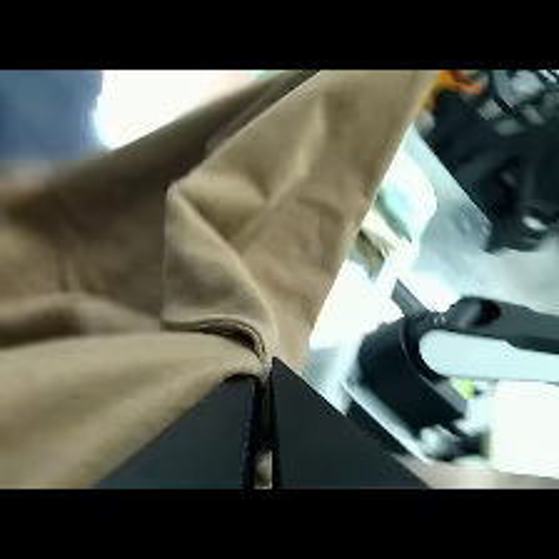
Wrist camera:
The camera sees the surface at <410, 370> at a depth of 671 millimetres.
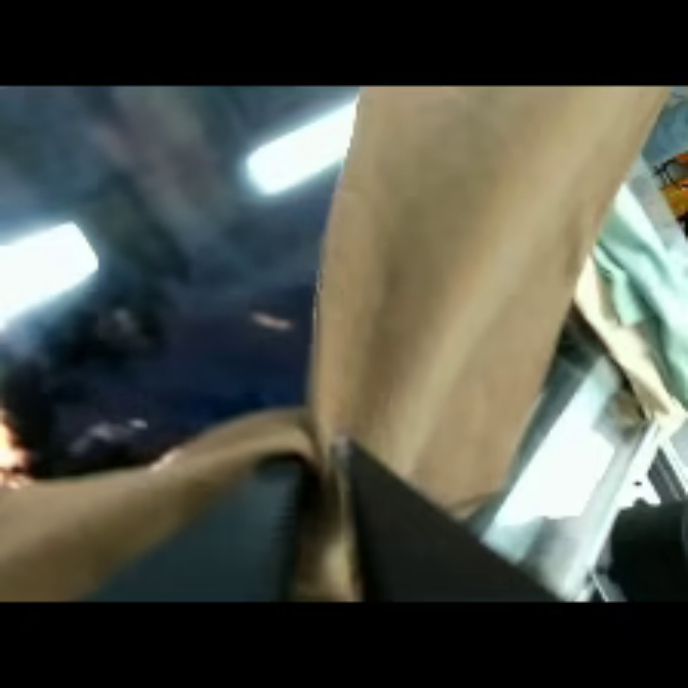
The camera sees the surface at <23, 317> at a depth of 419 millimetres.
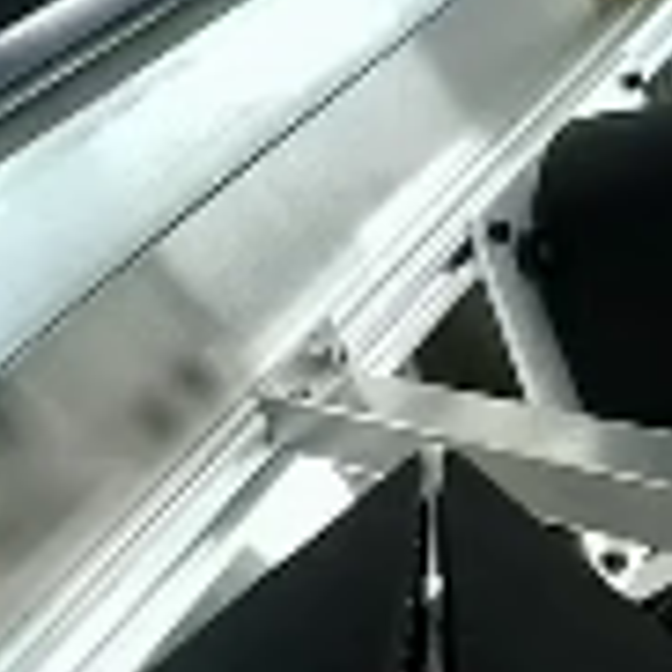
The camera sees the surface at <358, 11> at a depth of 558 millimetres.
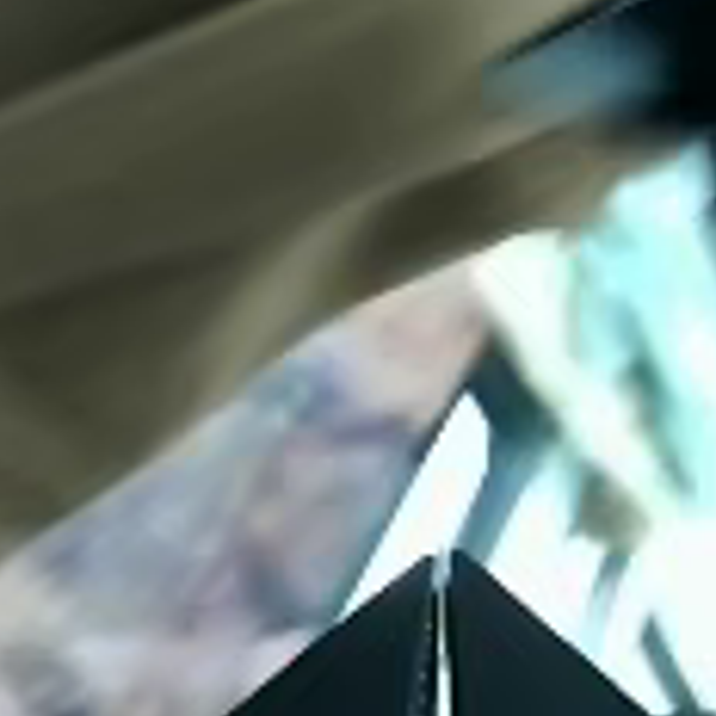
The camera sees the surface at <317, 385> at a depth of 686 millimetres.
